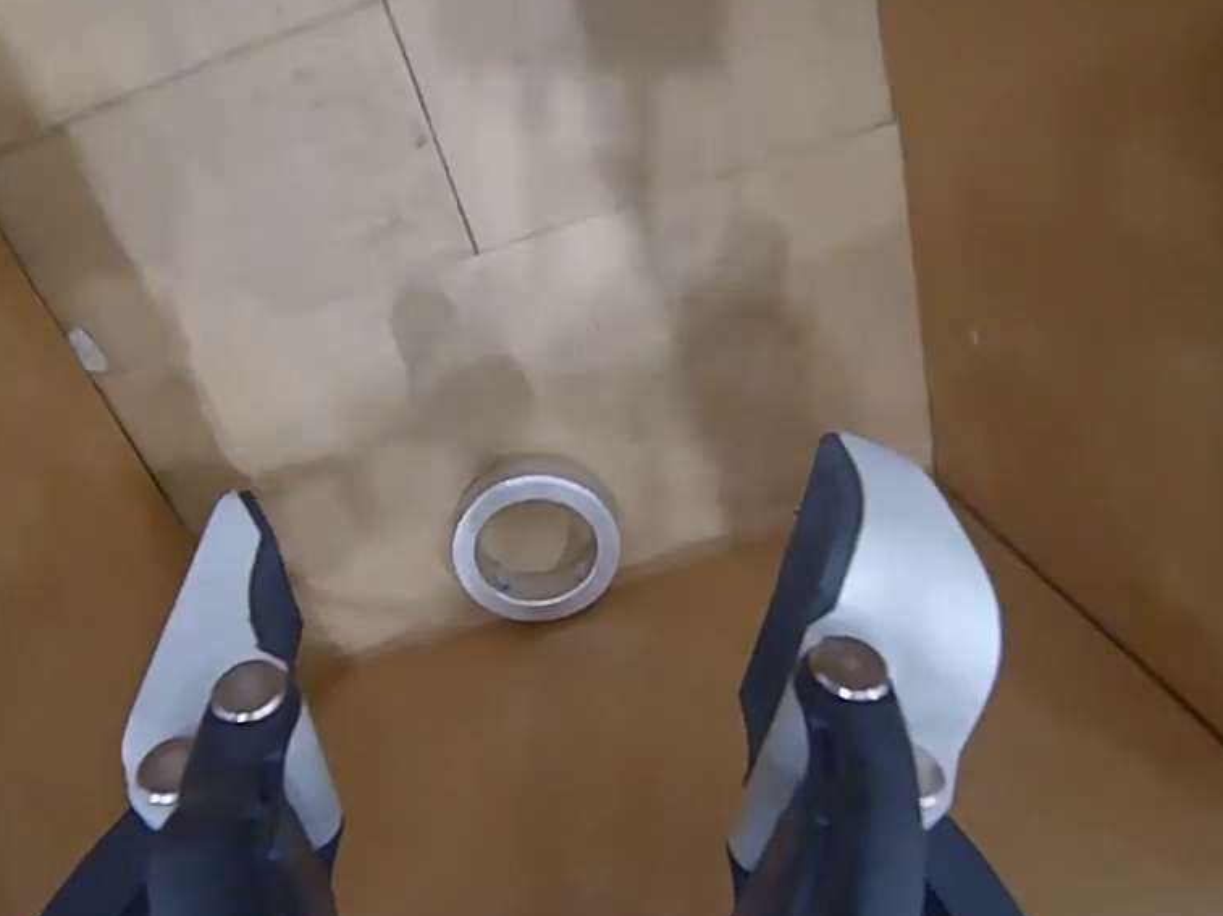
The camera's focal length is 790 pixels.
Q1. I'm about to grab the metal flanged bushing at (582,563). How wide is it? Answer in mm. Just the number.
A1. 50

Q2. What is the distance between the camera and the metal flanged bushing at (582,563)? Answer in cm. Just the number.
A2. 24.6

